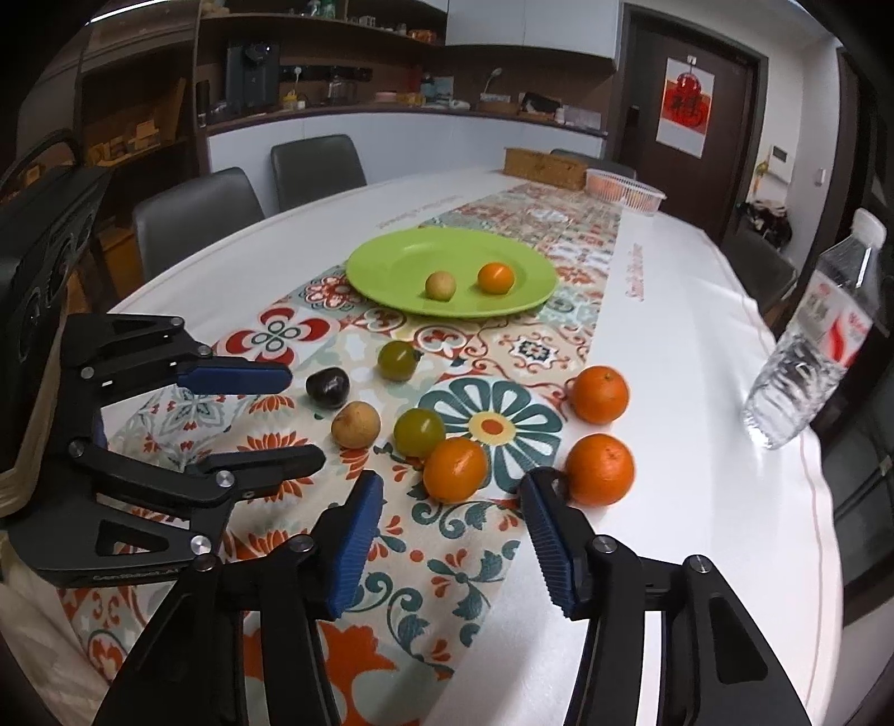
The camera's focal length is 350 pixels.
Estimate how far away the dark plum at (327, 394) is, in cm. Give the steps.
Physical size ≈ 2.6 cm
Endpoints: (327, 368), (327, 410)
Size in the image = 410 - 368 = 42 px
Distance = focal length × physical size / size in the image = 350 × 2.6 / 42 = 21.7 cm
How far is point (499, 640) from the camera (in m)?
0.120
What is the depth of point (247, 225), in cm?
75.6
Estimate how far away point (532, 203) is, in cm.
65.9
